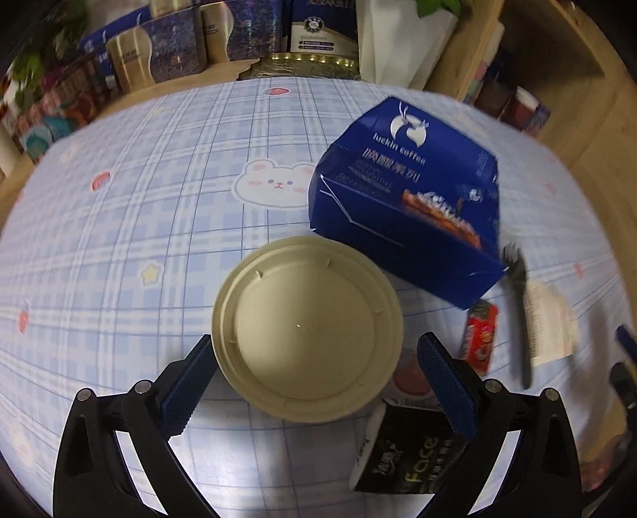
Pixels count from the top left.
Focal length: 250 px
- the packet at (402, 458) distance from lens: 8cm
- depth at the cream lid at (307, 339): 12cm
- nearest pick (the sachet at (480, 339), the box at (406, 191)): the sachet
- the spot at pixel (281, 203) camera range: 16cm
